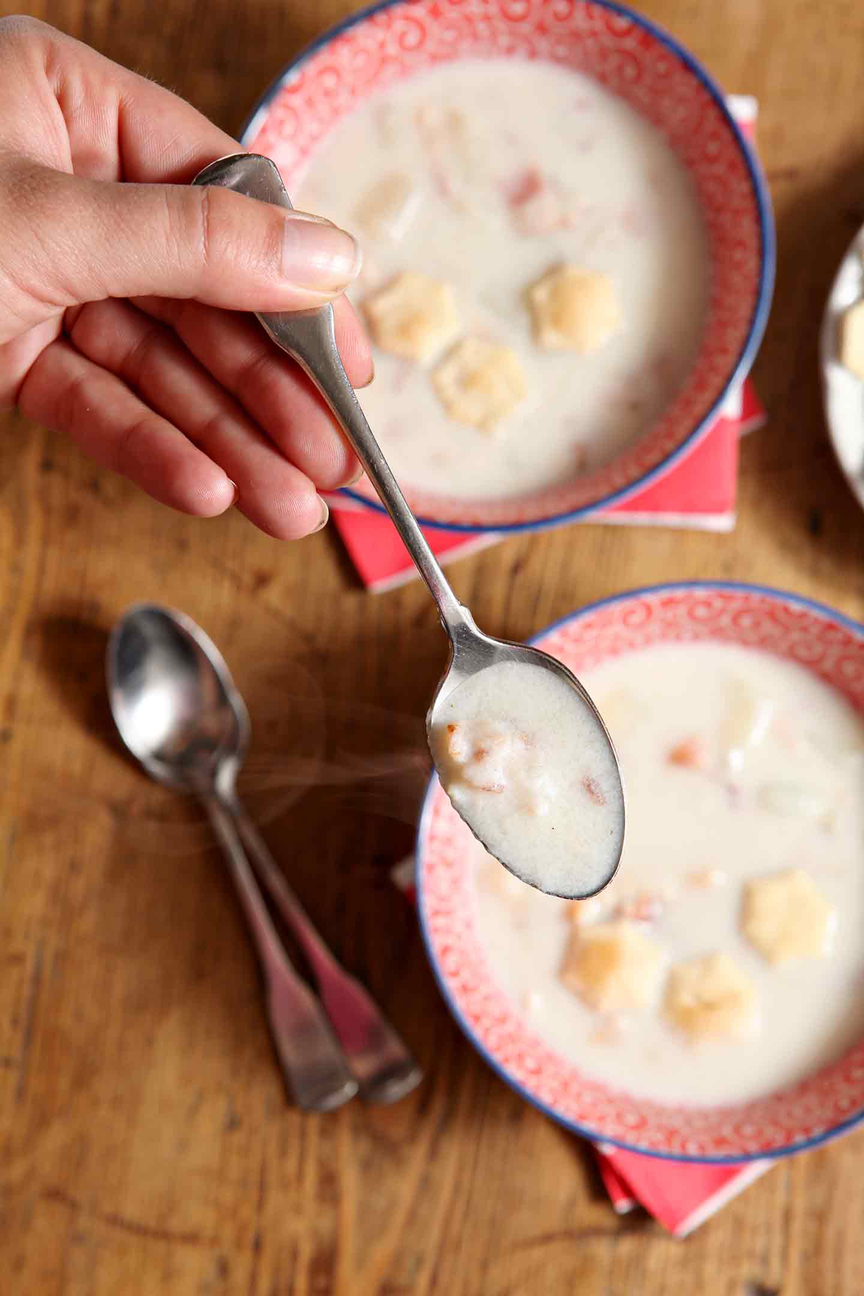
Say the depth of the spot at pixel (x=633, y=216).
52.5 cm.

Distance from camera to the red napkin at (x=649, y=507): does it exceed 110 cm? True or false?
False.

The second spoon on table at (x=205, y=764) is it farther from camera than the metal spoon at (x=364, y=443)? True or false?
True.

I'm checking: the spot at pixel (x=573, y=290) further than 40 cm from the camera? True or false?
True.

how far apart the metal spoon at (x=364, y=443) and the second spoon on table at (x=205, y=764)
13.0 cm.

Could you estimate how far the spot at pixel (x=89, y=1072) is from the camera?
52.8 cm.

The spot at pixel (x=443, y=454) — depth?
52.2 cm.

